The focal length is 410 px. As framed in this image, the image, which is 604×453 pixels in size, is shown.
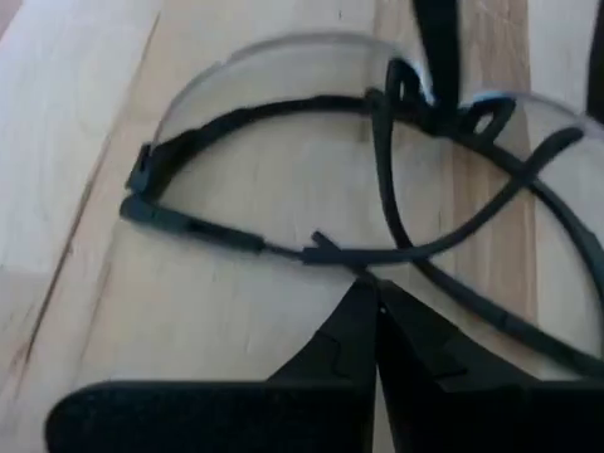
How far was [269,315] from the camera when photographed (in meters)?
0.110

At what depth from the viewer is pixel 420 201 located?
12.4cm

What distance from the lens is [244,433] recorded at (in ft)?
0.118

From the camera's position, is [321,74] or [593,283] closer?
[593,283]

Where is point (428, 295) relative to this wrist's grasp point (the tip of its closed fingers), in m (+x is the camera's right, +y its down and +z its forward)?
(0.016, 0.000, 0.005)

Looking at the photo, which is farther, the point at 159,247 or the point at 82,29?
the point at 82,29

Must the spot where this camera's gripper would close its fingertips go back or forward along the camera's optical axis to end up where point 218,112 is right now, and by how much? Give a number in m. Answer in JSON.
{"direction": "forward", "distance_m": 0.025}

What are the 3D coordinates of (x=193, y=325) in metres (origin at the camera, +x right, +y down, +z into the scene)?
(-0.028, 0.026, 0.109)

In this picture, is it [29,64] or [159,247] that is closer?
[159,247]

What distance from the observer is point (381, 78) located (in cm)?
14.0

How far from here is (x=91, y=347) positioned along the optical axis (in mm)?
106

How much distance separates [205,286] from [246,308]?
0.013m

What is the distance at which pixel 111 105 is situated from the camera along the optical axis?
13.2 cm

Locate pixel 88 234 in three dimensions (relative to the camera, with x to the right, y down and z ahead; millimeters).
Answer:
(-58, 2, 117)

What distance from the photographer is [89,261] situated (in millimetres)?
114

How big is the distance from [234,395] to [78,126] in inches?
4.78

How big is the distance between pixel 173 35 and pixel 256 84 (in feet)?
0.114

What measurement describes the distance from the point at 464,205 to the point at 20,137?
0.444ft

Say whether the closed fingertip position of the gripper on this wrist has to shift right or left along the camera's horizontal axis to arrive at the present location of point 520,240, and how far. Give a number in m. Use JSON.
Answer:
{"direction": "right", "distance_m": 0.047}

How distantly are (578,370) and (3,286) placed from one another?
155 mm

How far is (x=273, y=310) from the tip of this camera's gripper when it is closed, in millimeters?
28

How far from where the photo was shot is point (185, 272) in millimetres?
114

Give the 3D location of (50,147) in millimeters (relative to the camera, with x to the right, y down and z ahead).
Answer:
(-74, -23, 126)

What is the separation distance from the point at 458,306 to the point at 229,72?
10.4cm

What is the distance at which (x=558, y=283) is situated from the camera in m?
0.115
